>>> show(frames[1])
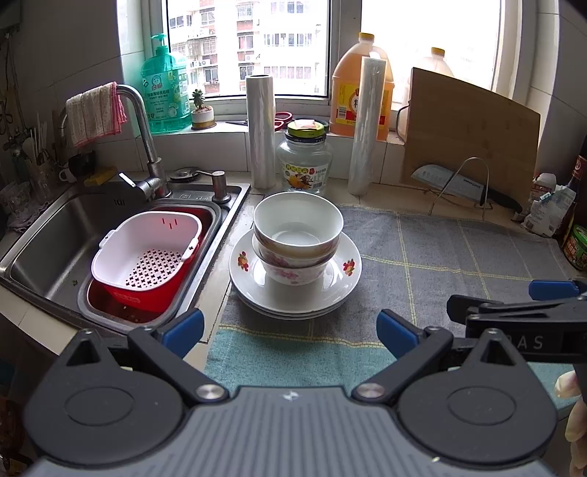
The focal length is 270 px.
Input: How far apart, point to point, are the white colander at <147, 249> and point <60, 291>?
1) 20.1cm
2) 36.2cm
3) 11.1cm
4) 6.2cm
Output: 2) 36.2cm
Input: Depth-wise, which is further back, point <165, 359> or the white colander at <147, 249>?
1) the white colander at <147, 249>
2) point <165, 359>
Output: 1) the white colander at <147, 249>
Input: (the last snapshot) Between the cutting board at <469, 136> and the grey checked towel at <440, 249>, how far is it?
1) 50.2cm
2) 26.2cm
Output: 2) 26.2cm
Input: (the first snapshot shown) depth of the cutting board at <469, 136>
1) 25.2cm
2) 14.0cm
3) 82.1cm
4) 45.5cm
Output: 4) 45.5cm
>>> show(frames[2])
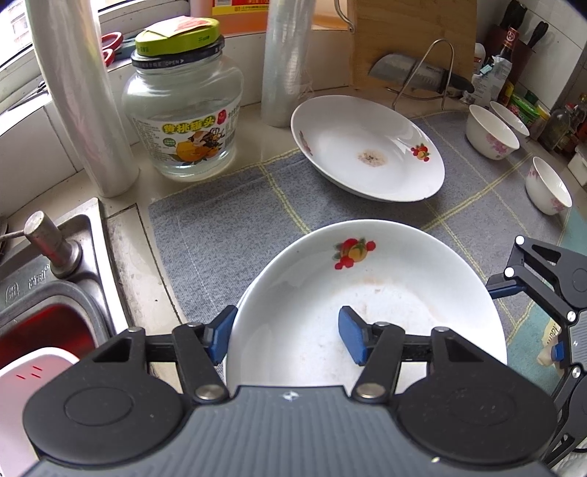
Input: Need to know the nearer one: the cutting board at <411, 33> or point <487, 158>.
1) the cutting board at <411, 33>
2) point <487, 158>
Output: 1) the cutting board at <411, 33>
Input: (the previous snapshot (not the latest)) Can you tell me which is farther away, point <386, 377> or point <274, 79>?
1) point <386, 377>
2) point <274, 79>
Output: 2) point <274, 79>
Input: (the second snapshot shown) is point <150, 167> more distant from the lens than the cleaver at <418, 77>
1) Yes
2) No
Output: 2) No
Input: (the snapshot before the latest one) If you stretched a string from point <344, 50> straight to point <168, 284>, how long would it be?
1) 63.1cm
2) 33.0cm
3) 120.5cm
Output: 1) 63.1cm
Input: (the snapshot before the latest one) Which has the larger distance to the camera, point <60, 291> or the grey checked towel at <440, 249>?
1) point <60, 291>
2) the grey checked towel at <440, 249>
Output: 1) point <60, 291>
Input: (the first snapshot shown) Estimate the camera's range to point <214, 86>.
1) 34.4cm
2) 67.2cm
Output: 2) 67.2cm
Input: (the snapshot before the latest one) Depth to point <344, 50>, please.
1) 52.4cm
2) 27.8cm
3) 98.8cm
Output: 1) 52.4cm
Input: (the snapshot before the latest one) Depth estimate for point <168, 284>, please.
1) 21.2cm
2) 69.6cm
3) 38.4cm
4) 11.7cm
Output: 3) 38.4cm
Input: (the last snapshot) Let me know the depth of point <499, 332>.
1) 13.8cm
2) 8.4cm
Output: 1) 13.8cm
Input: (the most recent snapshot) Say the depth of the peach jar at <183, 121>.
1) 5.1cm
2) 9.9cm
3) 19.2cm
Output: 3) 19.2cm
